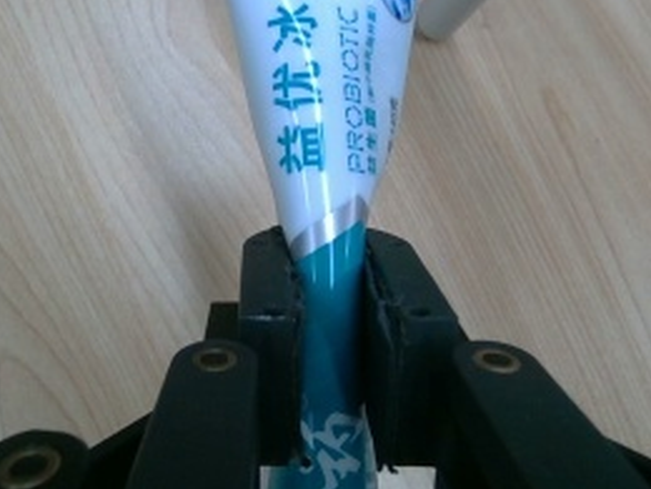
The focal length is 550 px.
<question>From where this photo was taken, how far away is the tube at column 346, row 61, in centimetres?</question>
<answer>8.9 centimeters</answer>
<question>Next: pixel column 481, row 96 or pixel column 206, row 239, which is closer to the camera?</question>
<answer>pixel column 206, row 239</answer>
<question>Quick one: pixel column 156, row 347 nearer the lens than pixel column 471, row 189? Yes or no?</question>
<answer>yes</answer>
